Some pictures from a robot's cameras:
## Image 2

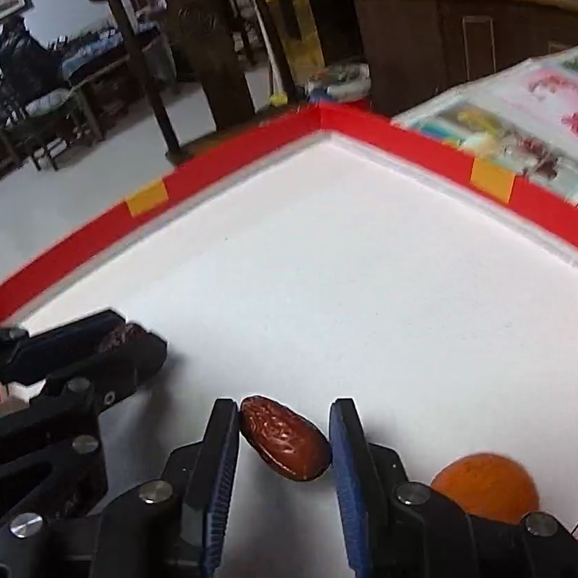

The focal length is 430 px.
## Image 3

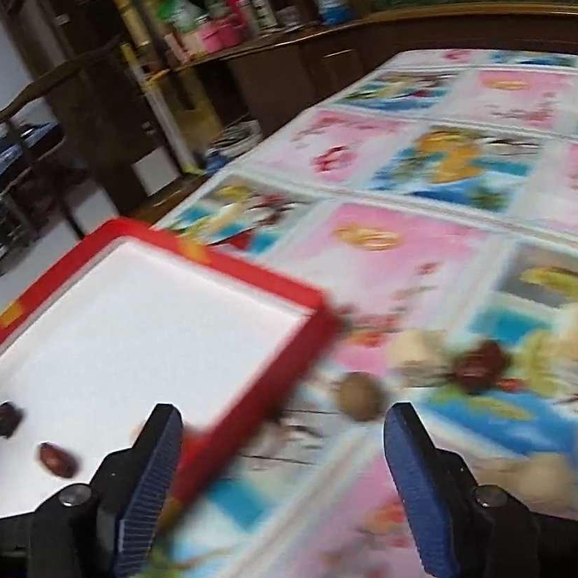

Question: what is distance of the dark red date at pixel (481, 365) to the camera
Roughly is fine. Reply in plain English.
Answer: I'd say 17 cm.

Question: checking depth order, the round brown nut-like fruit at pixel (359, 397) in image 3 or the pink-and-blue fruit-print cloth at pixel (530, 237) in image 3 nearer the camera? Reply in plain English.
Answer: It's the round brown nut-like fruit.

